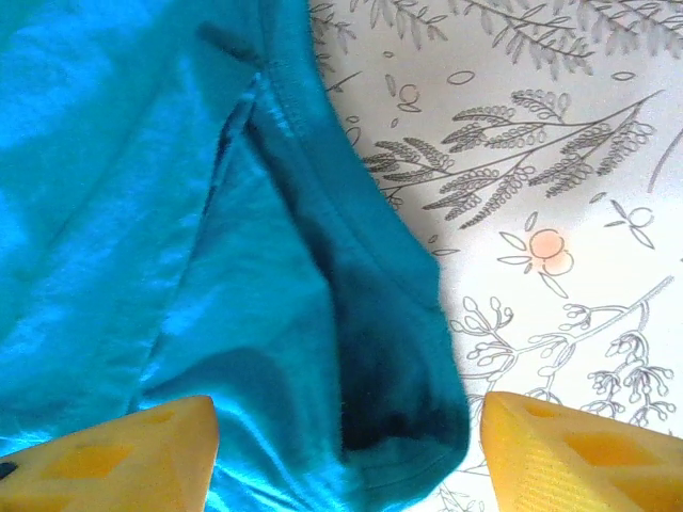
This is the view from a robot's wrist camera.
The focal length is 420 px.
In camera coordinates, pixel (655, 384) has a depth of 145 mm.
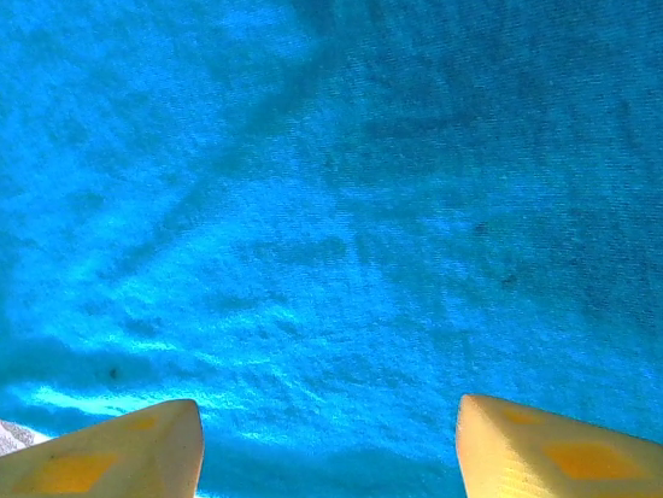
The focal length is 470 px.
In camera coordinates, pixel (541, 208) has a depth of 102 mm.
